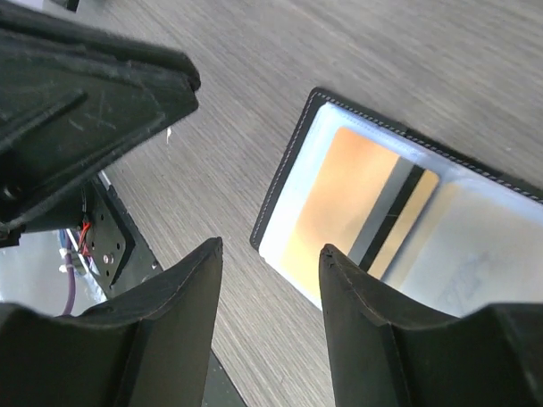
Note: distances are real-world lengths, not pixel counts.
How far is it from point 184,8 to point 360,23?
14.8cm

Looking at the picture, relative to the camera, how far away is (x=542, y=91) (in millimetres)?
126

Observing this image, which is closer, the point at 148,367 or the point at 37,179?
the point at 148,367

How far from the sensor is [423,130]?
0.154m

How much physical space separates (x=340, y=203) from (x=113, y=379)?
0.137m

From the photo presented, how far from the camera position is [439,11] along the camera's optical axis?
14.6cm

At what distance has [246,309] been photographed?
0.235 m

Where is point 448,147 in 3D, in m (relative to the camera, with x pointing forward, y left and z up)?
(0.148, -0.076, 0.024)

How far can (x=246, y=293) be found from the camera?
0.771 ft

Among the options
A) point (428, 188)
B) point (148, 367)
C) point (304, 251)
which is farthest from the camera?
point (304, 251)

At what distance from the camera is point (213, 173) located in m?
0.249

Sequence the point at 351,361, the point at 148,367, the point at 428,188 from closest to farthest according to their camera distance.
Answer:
1. the point at 148,367
2. the point at 351,361
3. the point at 428,188

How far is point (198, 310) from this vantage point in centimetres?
10.4

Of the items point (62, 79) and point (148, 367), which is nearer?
point (148, 367)

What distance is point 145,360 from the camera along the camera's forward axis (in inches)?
2.47

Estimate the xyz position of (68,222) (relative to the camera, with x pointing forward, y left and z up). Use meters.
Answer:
(0.352, 0.205, -0.019)

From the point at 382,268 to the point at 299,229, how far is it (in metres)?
0.051

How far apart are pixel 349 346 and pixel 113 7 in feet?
1.179

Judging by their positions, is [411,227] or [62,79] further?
[411,227]

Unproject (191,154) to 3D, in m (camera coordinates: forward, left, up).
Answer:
(0.263, 0.060, 0.036)

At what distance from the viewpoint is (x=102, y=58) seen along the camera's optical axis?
0.117 m

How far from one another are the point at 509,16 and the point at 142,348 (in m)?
0.164

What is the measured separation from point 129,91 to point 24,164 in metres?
0.046
